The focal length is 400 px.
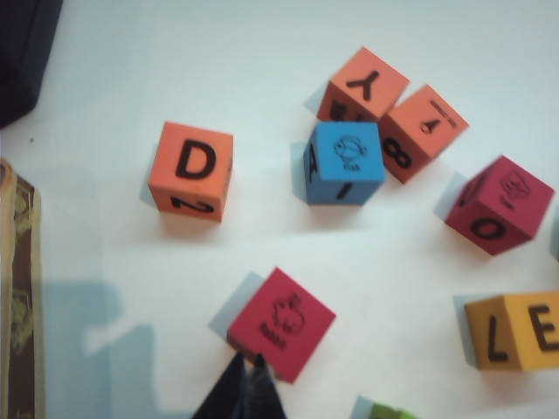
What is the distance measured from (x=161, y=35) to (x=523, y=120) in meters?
0.368

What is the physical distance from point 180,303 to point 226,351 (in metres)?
0.049

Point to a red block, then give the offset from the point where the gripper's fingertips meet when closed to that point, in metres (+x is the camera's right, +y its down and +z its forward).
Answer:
(281,324), offset (0.006, 0.033, 0.154)

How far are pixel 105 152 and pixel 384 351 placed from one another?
0.894ft

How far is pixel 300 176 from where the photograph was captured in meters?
0.345

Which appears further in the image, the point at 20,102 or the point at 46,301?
the point at 20,102

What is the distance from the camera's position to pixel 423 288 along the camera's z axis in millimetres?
324

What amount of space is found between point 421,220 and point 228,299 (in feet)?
0.585

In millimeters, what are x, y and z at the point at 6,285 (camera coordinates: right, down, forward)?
(-168, 45, 239)

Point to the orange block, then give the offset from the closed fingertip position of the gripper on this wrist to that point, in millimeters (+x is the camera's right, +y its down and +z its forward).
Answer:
[190, 170], offset (-58, -66, 182)

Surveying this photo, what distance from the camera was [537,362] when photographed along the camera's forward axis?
26.4cm

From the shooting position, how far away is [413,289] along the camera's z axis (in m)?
0.322

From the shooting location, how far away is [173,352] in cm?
28.0

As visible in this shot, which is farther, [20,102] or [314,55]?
[314,55]

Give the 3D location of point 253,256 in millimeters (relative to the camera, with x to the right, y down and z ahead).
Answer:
(-26, 36, 313)

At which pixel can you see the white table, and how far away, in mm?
(132, 71), 358 mm

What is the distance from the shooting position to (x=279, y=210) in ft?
1.083

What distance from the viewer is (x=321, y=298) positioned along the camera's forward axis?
0.309 m

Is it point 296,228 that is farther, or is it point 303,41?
point 303,41

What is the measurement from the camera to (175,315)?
289 millimetres
